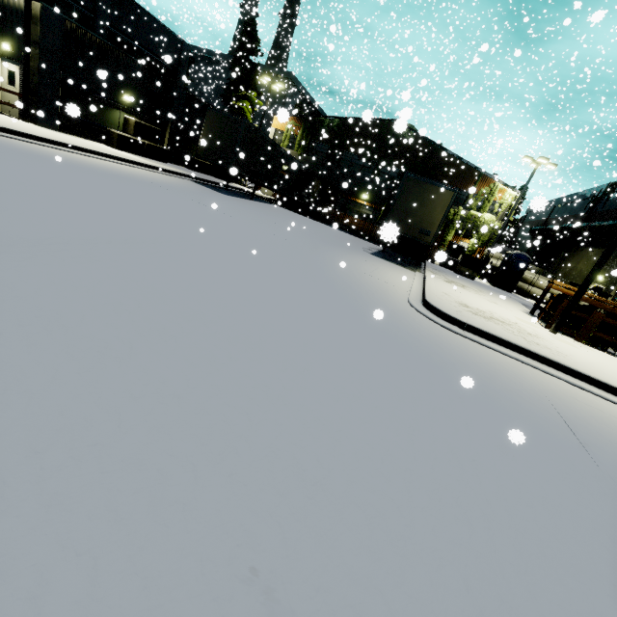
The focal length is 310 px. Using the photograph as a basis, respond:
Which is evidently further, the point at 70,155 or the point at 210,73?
the point at 210,73

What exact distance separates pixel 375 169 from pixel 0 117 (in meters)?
25.9

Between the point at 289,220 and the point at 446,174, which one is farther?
the point at 446,174

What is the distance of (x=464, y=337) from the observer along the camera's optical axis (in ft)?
23.6

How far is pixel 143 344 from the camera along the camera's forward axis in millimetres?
2912

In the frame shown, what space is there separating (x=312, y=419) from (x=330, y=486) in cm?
64

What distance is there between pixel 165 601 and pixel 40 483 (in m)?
0.88

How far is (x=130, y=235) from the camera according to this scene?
5.66 metres

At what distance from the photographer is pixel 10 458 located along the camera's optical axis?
65.0 inches

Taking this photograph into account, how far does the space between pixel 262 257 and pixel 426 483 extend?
609cm

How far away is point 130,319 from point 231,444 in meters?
1.87

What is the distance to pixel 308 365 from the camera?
3580mm

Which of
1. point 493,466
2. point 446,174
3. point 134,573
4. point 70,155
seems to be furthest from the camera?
point 446,174

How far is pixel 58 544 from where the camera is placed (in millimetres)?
1398

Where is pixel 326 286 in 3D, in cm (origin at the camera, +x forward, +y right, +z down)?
(712, 41, -50)

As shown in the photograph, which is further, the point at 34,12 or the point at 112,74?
the point at 112,74

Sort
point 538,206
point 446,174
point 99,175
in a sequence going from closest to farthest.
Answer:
1. point 538,206
2. point 99,175
3. point 446,174

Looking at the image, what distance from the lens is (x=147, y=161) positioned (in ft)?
59.4

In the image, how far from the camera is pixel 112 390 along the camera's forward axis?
2285mm

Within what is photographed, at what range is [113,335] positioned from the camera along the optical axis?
2881 millimetres

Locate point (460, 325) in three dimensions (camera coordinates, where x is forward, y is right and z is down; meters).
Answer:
(7.57, 3.73, 0.41)

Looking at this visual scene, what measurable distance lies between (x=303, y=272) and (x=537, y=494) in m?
5.86

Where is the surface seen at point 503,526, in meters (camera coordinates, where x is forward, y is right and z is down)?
(2.39, 1.51, 1.69)
